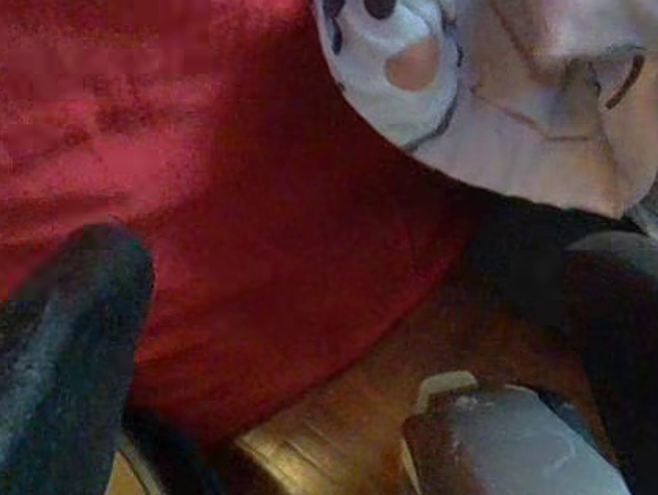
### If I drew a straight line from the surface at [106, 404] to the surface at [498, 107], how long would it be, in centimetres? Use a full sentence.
In the real scene, the surface at [106, 404] and the surface at [498, 107] are separated by 26.9 centimetres, point to point.

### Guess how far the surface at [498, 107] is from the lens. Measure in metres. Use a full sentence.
In this image, the depth of the surface at [498, 107] is roughly 0.309 metres.

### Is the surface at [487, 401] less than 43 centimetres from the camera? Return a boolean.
true

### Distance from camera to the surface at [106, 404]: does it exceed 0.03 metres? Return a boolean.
true

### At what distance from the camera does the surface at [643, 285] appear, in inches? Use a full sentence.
The depth of the surface at [643, 285] is 3.3 inches.

